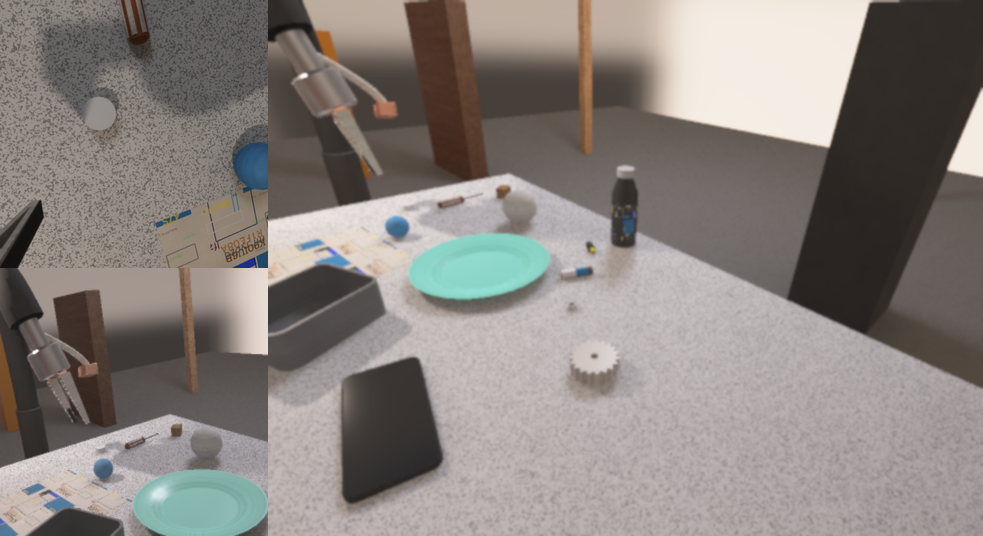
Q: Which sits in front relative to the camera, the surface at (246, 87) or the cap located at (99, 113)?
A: the cap located at (99, 113)
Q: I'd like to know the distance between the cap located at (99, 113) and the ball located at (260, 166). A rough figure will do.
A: 0.13 m
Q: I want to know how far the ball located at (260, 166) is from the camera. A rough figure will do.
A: 0.18 m
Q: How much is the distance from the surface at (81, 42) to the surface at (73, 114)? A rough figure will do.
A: 0.05 m
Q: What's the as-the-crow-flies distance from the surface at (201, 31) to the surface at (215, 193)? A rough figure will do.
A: 0.14 m
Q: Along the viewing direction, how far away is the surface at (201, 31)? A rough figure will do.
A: 0.19 m
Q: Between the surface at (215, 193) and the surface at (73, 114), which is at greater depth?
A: the surface at (215, 193)
